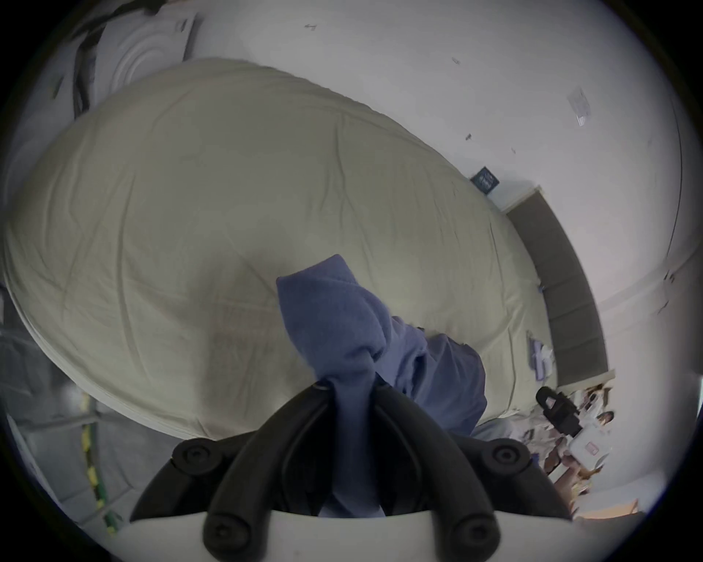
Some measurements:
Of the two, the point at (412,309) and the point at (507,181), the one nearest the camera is the point at (412,309).
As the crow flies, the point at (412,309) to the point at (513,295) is 19.3 inches.
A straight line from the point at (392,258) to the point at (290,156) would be 11.7 inches long.
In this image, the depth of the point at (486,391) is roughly 13.8 inches.
